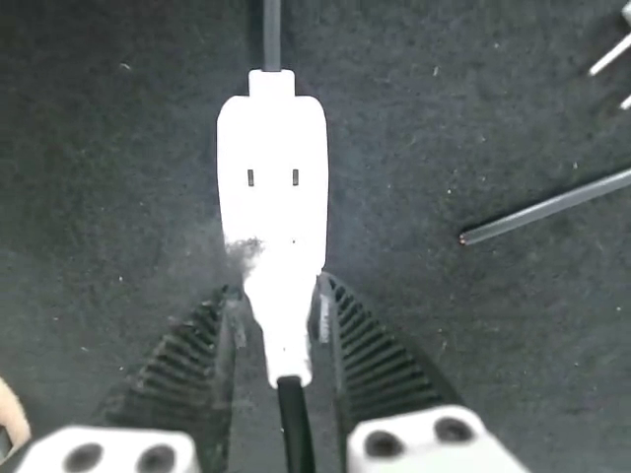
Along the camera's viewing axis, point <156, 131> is 130 mm out.
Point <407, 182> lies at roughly 138 mm from the camera.
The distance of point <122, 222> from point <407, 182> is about 90 mm.
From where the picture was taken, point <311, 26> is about 117 mm away.
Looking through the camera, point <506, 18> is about 117 mm away.
